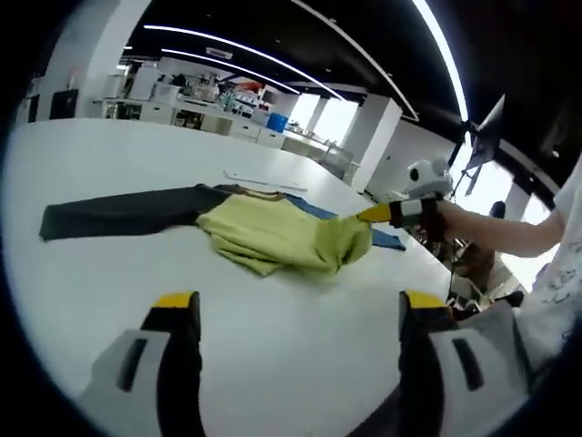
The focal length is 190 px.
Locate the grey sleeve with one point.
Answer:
[118, 214]

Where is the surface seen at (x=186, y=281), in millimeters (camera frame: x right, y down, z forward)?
(-135, 82, 194)

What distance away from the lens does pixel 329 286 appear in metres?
0.296

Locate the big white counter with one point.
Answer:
(108,150)

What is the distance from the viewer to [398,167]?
459.1 cm

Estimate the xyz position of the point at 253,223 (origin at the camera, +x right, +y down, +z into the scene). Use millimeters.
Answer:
(-86, 18, 360)

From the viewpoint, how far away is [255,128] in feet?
7.495

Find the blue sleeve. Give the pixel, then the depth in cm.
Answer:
[386,238], 58.0 cm

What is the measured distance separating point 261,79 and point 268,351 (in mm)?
7112

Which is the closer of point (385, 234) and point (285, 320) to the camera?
point (285, 320)

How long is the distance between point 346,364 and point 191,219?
12.46 inches

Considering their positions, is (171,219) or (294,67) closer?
(171,219)

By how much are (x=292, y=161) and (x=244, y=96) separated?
5.499 meters

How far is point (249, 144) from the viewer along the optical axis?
38.99 inches

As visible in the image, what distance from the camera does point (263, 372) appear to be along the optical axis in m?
0.138

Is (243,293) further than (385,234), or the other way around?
(385,234)

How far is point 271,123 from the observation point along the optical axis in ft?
8.437

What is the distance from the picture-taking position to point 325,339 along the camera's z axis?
202 mm

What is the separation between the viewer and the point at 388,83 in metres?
3.063

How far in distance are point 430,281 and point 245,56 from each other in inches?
260.56
